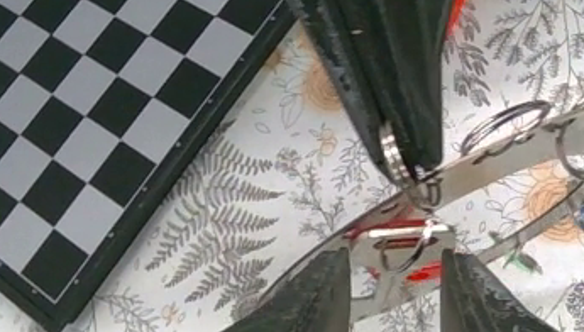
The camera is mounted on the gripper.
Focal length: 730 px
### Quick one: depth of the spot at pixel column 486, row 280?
4.7 in

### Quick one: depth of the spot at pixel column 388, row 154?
5.7 in

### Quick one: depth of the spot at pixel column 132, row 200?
19.2 in

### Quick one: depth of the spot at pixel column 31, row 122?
21.2 in

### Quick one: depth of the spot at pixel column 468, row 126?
17.9 in

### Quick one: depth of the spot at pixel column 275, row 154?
19.3 in

